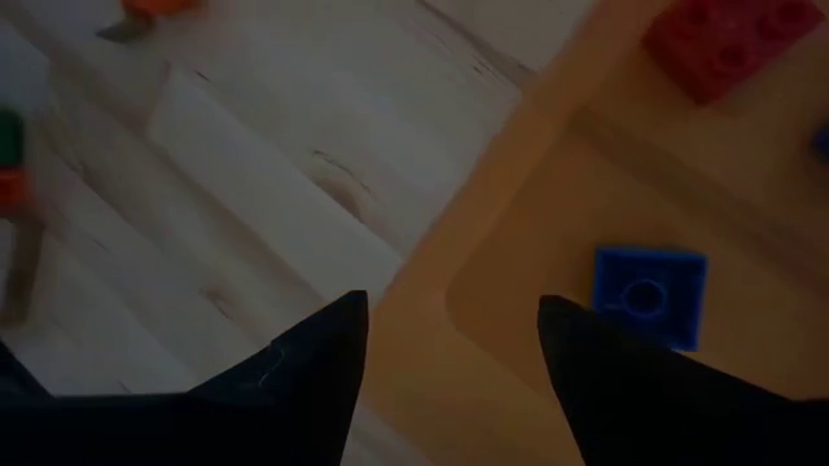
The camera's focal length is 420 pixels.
Work out how much the end effector should move sideways and vertically to point at the orange tray at x=570, y=181. No need to be exact. Tell me briefly.
Roughly 5 cm right and 2 cm up.
fingertips to the red brick at x=726, y=39 under 24 cm?
yes
How far should the hand move laterally to line up with the blue brick at x=648, y=295? No need to be exact. Tell me briefly.
For the blue brick at x=648, y=295: 7 cm right.
